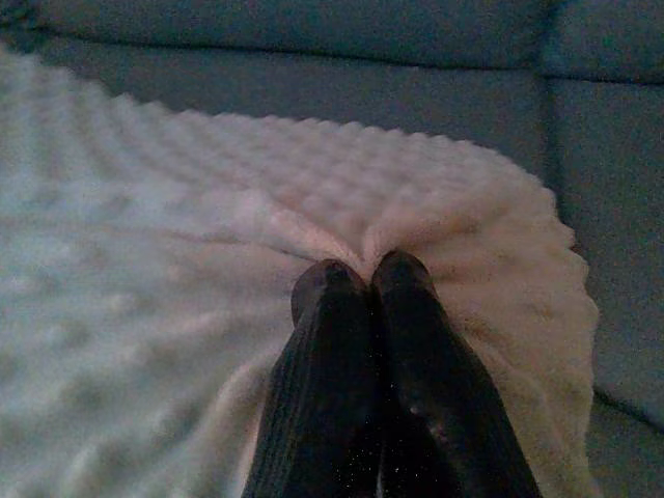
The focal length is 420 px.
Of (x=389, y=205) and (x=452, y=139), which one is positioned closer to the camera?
(x=389, y=205)

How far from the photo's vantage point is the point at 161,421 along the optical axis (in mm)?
80

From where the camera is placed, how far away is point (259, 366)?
85mm

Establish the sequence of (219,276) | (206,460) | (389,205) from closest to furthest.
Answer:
1. (206,460)
2. (219,276)
3. (389,205)

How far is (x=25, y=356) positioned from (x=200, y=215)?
5.3 cm

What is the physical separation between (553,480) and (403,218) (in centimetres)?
6.8

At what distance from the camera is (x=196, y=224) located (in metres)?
0.119

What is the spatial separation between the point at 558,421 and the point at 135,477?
0.279ft

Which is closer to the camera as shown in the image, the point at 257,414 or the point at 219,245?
the point at 257,414

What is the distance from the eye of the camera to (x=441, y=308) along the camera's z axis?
0.074m

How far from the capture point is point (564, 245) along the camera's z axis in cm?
14.5

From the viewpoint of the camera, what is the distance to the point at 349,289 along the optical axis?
0.251ft

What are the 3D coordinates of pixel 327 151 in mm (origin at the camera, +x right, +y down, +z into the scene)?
(-3, -43, 196)

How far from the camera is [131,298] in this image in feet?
0.328

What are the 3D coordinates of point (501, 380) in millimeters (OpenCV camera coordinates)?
(37, 30, 92)

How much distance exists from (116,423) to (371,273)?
6.0 cm

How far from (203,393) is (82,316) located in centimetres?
3.6

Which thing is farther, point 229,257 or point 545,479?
point 229,257

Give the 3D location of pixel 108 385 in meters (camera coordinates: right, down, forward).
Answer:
(-0.045, 0.028, 0.084)

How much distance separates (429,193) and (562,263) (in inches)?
1.90

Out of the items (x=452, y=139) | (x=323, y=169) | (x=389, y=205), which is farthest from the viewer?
(x=452, y=139)

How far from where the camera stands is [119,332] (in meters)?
0.093

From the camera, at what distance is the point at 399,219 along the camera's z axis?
11.5 centimetres
